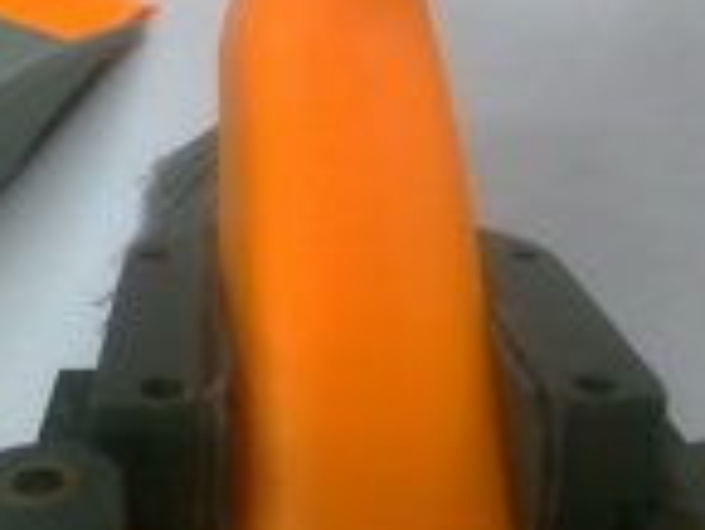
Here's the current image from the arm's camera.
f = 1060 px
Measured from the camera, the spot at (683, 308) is 13 cm away.
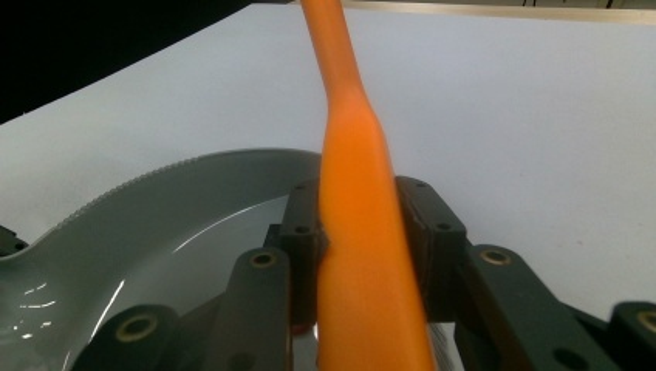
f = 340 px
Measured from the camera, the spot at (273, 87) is 30 cm away.
